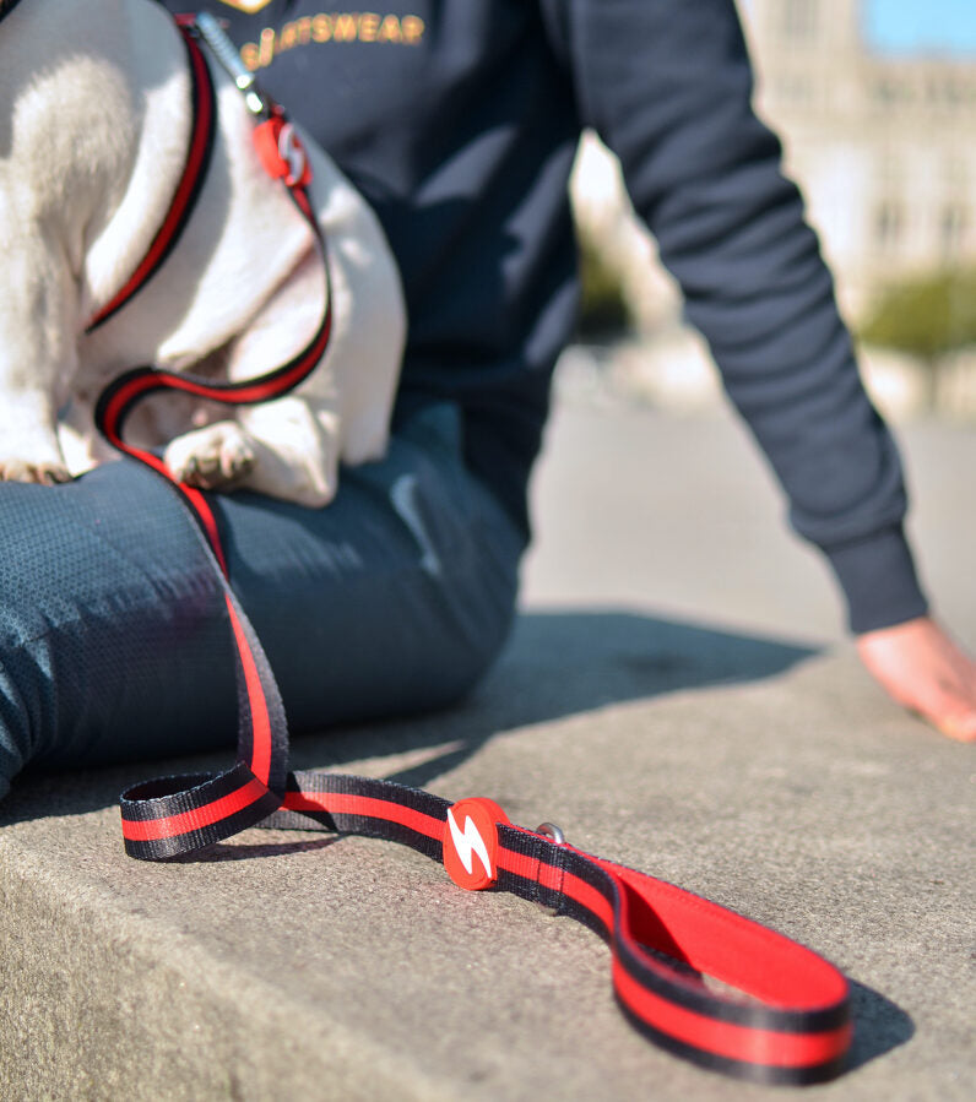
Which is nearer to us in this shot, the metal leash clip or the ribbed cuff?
metal leash clip

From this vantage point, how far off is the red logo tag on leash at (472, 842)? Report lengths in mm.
802

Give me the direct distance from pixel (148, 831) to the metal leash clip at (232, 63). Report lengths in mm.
428

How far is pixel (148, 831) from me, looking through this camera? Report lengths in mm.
813

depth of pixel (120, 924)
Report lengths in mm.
751

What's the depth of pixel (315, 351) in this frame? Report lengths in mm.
999

